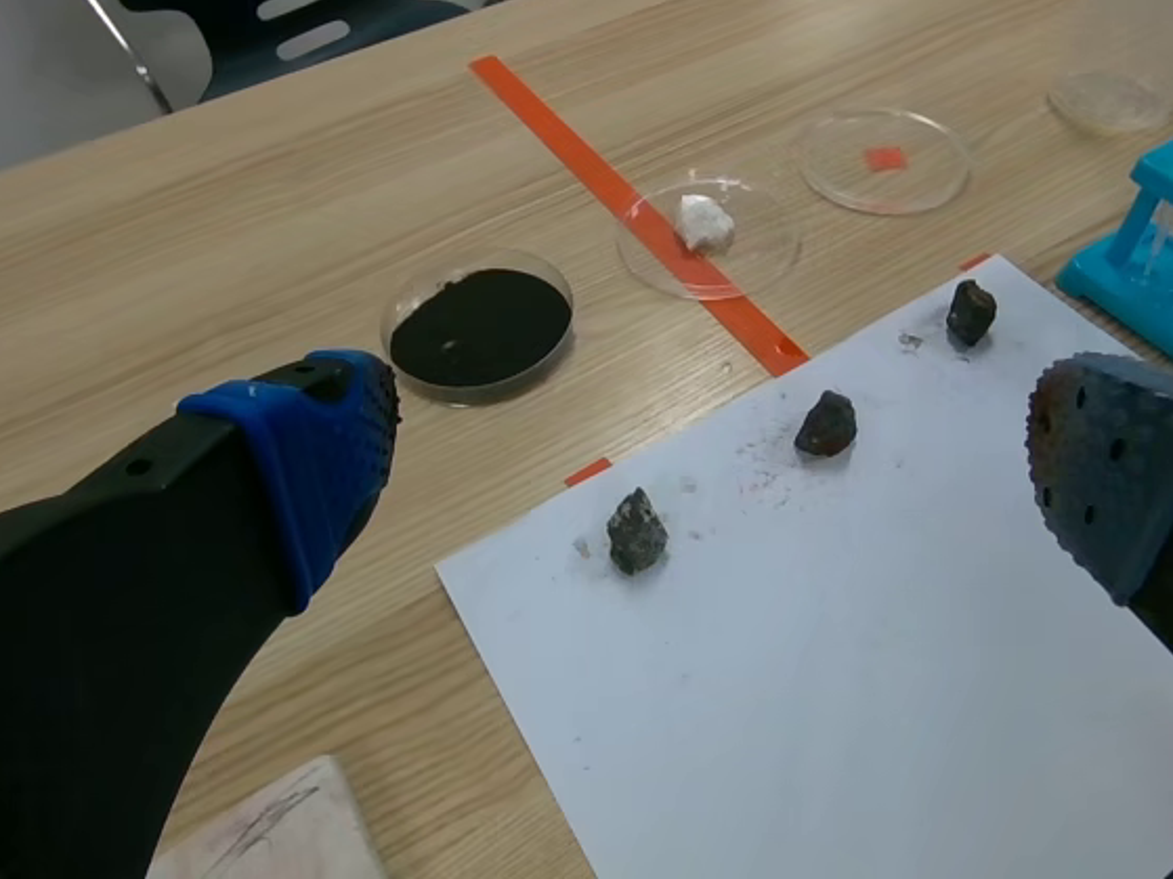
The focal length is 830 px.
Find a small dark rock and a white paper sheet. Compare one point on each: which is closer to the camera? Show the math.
Small dark rock: pixel (829, 426), depth ~ 32.4 cm
White paper sheet: pixel (867, 678), depth ~ 27.6 cm
Comparison: 27.6 < 32.4
Closer: white paper sheet
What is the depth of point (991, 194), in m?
0.432
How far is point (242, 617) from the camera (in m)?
0.088
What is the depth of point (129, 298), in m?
0.412
